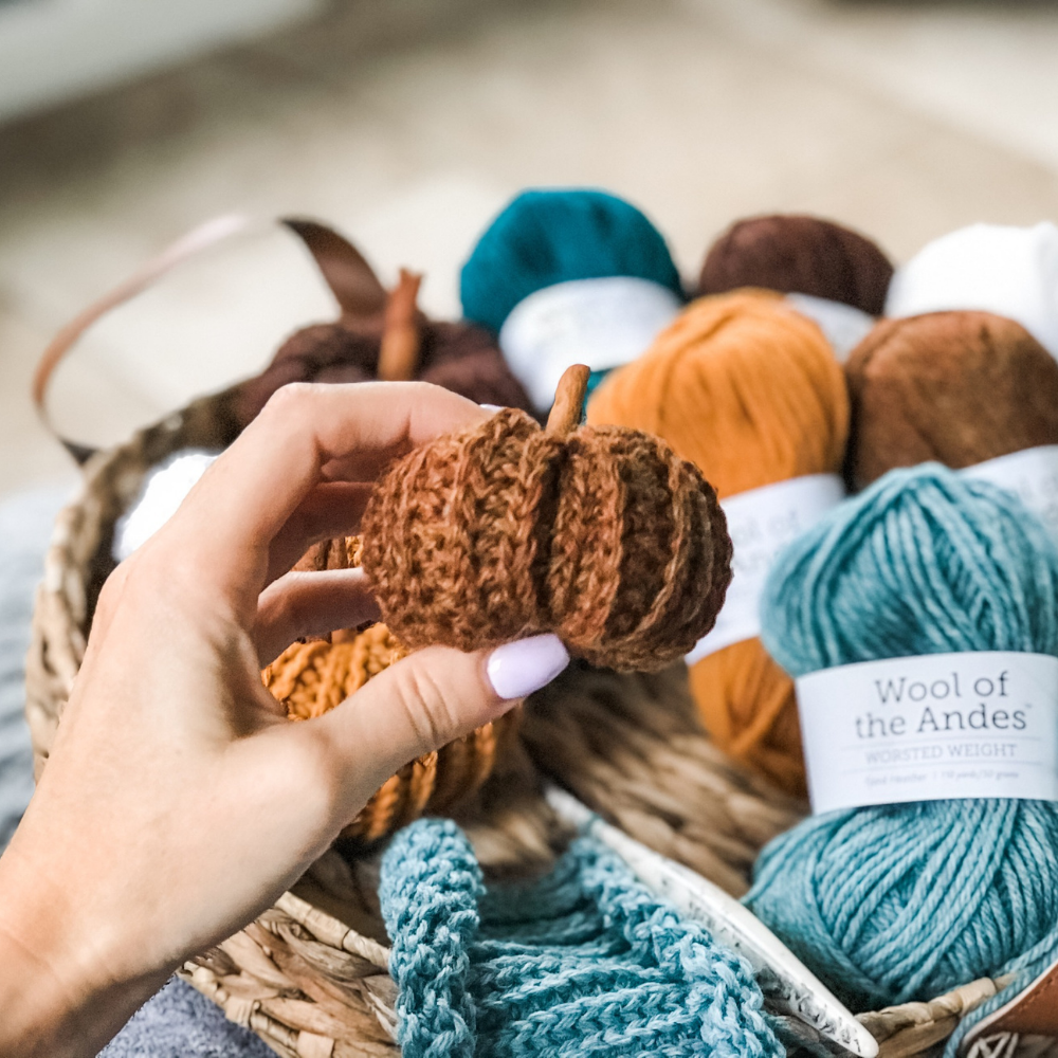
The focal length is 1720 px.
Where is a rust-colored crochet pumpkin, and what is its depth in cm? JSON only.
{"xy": [550, 540], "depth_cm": 31.2}
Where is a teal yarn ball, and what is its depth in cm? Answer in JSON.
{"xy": [559, 250], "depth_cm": 51.6}
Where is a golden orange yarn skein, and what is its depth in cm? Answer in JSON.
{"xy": [741, 443], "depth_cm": 44.4}
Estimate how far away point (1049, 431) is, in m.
0.451
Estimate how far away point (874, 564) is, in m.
0.412
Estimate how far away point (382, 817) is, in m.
0.397
